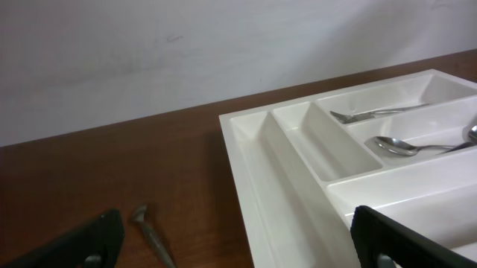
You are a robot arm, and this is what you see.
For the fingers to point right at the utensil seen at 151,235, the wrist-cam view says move down.
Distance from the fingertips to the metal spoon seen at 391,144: 35 cm.
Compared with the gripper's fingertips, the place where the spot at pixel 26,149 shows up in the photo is higher.
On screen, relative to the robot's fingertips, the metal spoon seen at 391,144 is higher.
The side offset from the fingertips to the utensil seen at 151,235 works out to 11 cm to the left.
